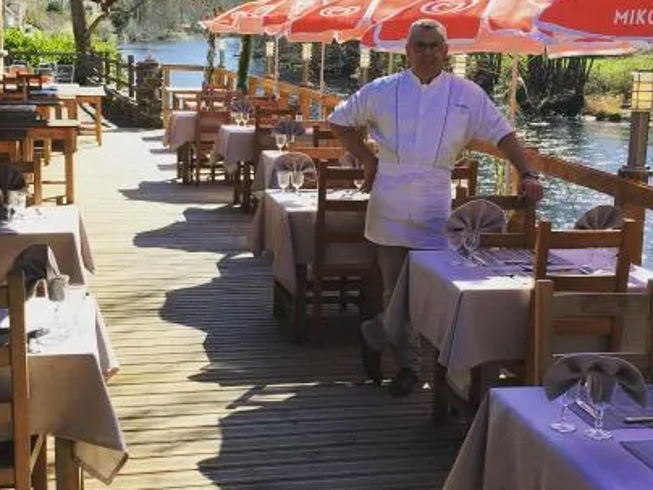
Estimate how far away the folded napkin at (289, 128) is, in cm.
820.3
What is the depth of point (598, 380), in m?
2.750
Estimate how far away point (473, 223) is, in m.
4.863
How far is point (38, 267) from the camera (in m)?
3.432
